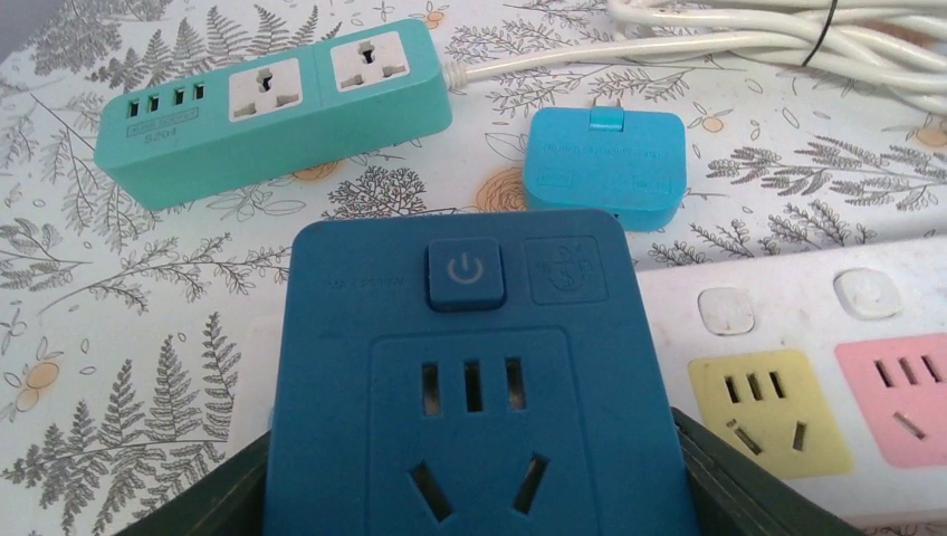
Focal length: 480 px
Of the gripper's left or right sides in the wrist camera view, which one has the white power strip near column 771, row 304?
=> right
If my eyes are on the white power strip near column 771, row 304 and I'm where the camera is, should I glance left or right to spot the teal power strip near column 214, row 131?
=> left
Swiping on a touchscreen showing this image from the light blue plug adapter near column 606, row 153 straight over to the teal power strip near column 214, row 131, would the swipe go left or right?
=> left
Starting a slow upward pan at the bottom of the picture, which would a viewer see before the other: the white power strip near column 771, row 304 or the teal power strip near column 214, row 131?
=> the white power strip
